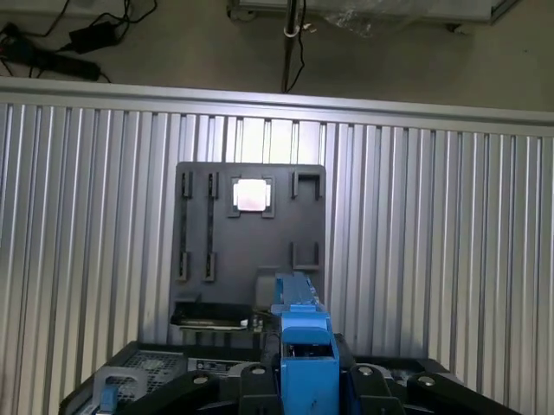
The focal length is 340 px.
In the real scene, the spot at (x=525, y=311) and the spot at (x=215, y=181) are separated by 18.6 inches, point to point.
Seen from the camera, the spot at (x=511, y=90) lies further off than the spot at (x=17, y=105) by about 36.0 inches.
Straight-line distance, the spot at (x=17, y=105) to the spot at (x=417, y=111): 22.3 inches.
